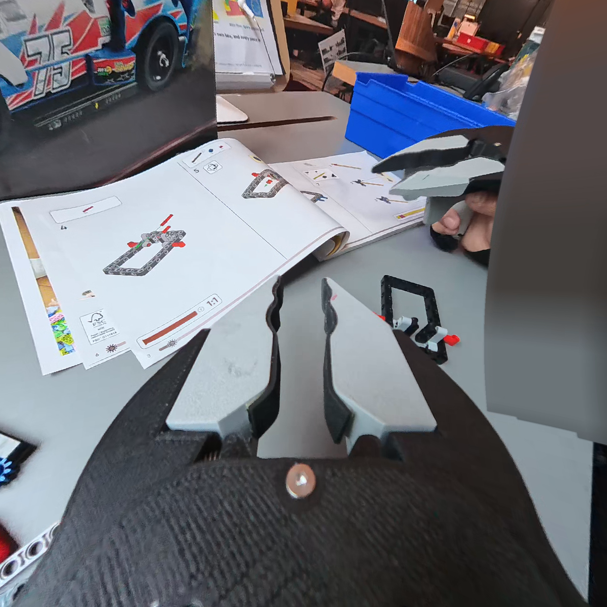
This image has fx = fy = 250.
**What's the camera depth reading for the grey table seen at [354, 265]?**
28.0 cm

**Between the point at [303, 374] and the blue bin seen at [410, 108], which is nearer the lens?**
The point at [303, 374]

**distance from camera to the point at [360, 240]?**
30.2 cm

